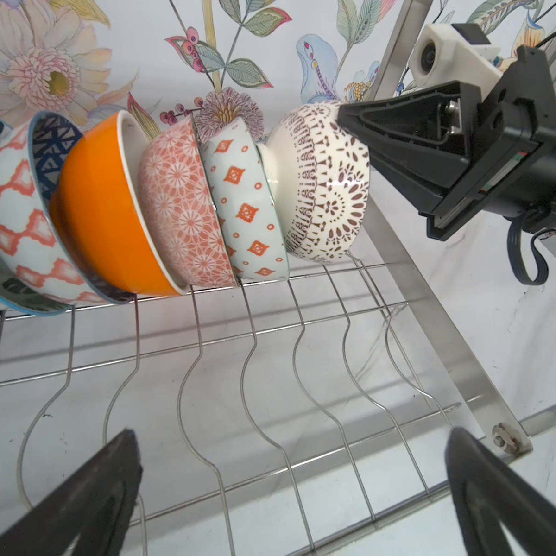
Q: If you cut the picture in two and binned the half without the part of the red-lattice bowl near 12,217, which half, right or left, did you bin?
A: Right.
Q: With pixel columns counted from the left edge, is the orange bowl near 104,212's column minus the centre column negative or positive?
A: Negative.
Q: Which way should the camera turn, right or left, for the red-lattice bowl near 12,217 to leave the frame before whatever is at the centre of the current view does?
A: Right.
